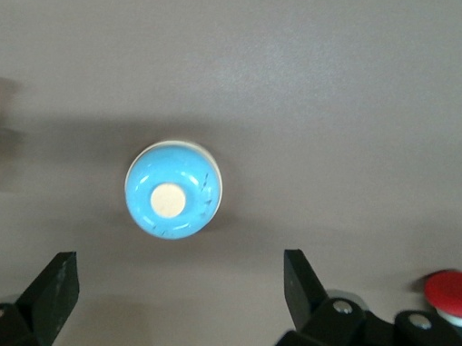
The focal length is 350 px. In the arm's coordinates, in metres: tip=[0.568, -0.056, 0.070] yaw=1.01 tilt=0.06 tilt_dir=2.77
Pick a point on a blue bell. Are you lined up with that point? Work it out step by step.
Blue bell: at (174, 188)
Going straight down, the gripper lands at: (185, 226)
Offset right in the image ~ -0.006 m
Offset up in the image ~ 0.025 m
Image right, in the arm's axes = (cos(yaw), sin(yaw)) = (cos(1.01), sin(1.01)) = (0.532, 0.847)
Image up, in the arm's axes = (-sin(yaw), cos(yaw)) = (-0.847, 0.532)
Move = offset right * image right + offset up * image up = -0.006 * (0.532, 0.847) + 0.025 * (-0.847, 0.532) = (-0.024, 0.008) m
Target = tip + move = (0.568, -0.056) + (-0.024, 0.008) = (0.544, -0.048) m
Distance to move = sqrt((-0.024)**2 + 0.008**2) = 0.025 m
Lined up (within 0.02 m)? 0.025 >= 0.02, so no
